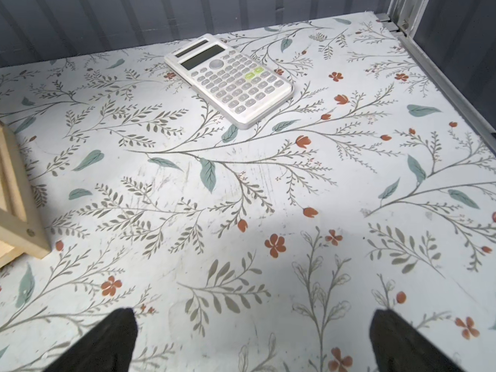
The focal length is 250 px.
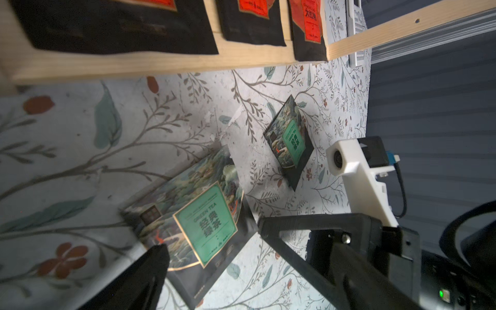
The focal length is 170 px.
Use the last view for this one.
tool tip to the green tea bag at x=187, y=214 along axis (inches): 1.1
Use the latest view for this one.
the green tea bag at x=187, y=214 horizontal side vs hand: left
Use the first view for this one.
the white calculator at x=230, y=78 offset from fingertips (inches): 1.3 to the left / 2.1 up / 9.9 forward
